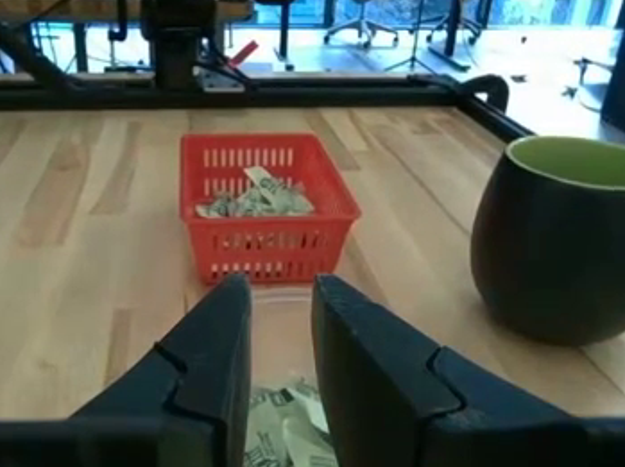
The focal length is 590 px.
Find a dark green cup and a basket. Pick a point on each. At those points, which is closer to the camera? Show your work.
Dark green cup: pixel (590, 217), depth ≈ 29.1 cm
Basket: pixel (283, 247), depth ≈ 37.5 cm
Compare the depths: 29.1 < 37.5
Answer: dark green cup
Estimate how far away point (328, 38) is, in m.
4.442
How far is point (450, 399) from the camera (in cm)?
6.2
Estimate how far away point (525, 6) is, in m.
4.235
